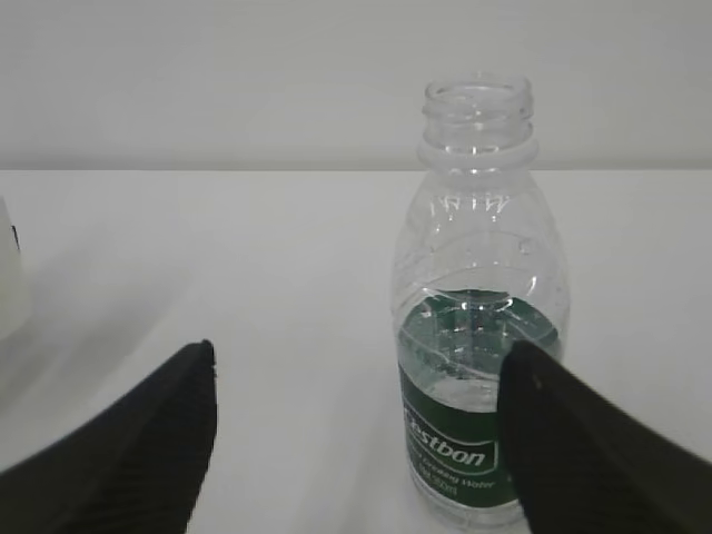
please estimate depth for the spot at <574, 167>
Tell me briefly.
About 458 millimetres from the camera.
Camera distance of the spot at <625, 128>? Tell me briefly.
I'd say 431 millimetres.
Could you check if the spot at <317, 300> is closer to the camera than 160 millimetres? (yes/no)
No.
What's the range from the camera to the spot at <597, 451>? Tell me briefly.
76 millimetres from the camera.
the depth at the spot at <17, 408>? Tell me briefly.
I'd say 300 millimetres.
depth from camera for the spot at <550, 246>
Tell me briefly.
Roughly 370 millimetres.
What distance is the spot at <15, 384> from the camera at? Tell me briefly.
316 millimetres or so.
